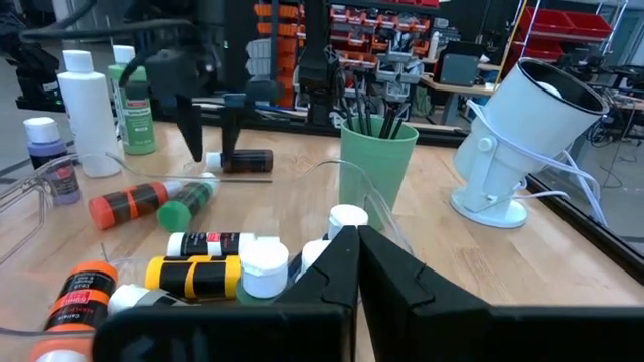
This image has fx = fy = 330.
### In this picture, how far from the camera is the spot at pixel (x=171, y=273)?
approx. 25.2 cm

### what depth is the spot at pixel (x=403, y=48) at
approx. 197.8 cm

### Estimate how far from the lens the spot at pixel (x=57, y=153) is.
approx. 36.0 cm

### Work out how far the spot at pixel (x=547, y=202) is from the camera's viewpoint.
approx. 49.0 cm

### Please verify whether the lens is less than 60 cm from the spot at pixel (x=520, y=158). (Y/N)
Y

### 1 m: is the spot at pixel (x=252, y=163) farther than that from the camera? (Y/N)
N

